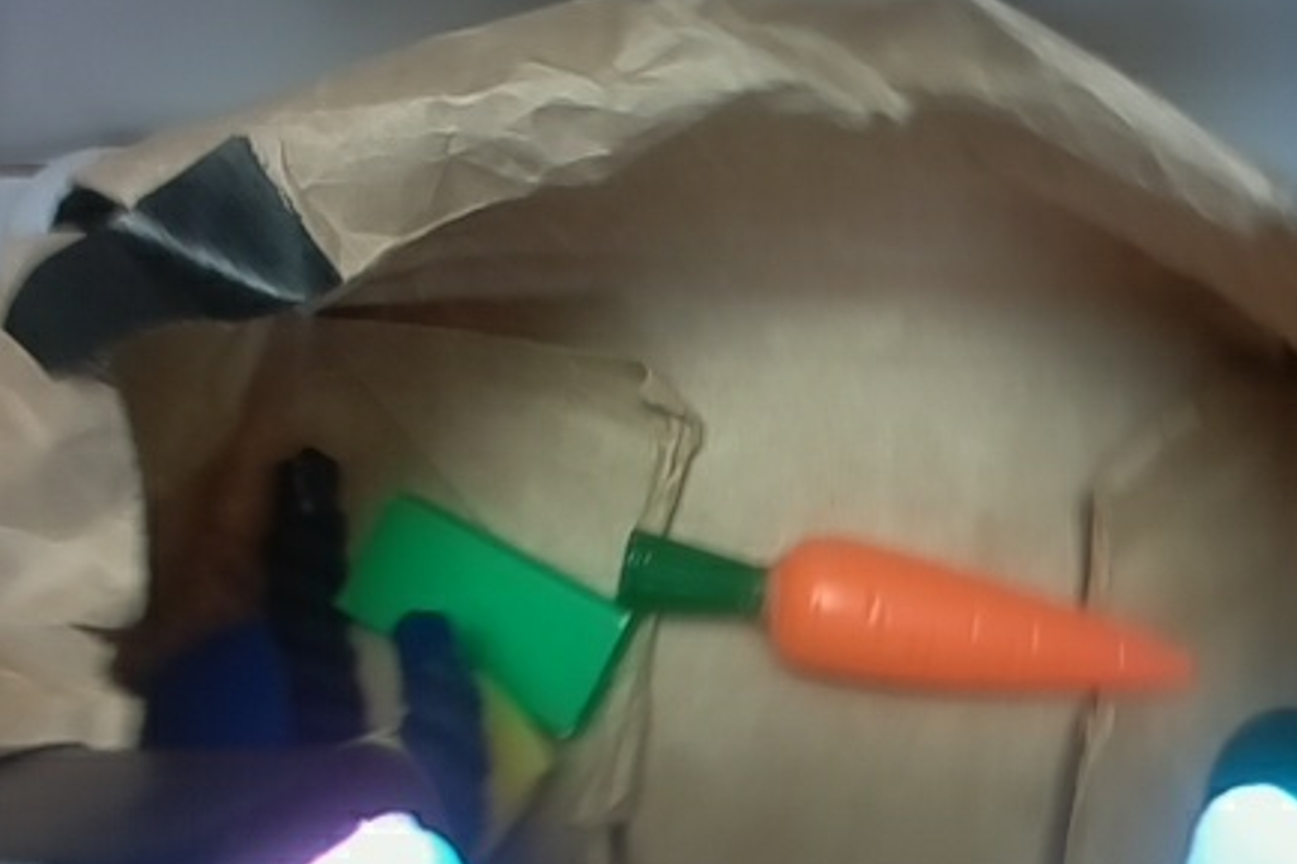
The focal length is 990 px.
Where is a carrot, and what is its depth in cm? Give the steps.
Position in the image: (850, 608)
Edges: (626, 573), (1189, 666)
Apparent size = √((1189 - 626)² + (666 - 573)²) = 571 px
True size ≈ 12.4 cm
Depth = focal length · true size / apparent size = 990 · 12.4 / 571 = 21.5 cm
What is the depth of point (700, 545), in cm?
22.4
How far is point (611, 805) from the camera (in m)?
0.211
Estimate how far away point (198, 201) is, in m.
0.117
